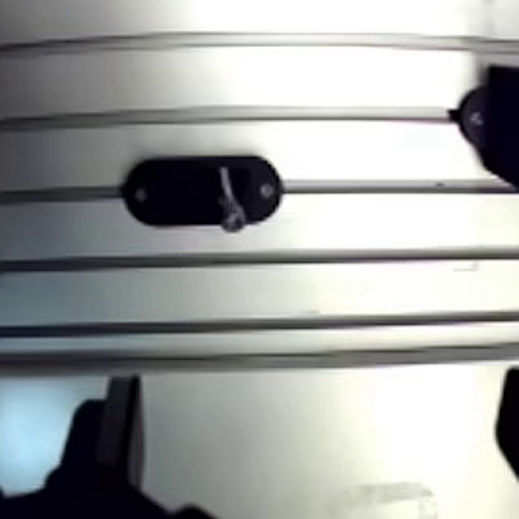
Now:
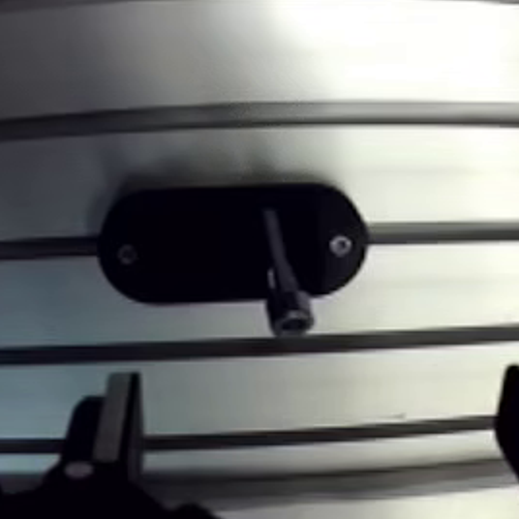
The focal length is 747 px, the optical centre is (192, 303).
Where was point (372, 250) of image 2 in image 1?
[287, 196]
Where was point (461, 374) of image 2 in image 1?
[356, 284]
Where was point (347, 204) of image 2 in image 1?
[270, 167]
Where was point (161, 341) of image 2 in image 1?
[160, 254]
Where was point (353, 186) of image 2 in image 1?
[275, 157]
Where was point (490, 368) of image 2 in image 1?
[375, 281]
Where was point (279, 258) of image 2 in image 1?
[229, 190]
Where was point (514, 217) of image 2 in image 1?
[378, 177]
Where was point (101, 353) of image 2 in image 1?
[122, 263]
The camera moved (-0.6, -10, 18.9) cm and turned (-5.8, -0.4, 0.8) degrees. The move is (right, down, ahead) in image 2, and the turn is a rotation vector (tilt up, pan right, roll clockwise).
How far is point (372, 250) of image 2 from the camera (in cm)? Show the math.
In image 1: (287, 196)
Lens distortion: small
Corrected for the turn = (287, 196) rotated by (5.8, 0.4, -0.8) degrees = (292, 116)
Parallax in y = 116 - 250 = -134 px
Pixels from centre = 116 - 303 = -187 px
Depth = (focal length * move down - pixels from centre * move ahead) / parallax = (747 * (-10) - (-187) * 18.9) / (-134) = (-7470 - (-3534.3)) / (-134) = -3935.7 / (-134) = 29.4 cm
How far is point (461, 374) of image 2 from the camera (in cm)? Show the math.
In image 1: (356, 284)
Lens distortion: too large to triangulate
Depth by eye: about 32.5 cm
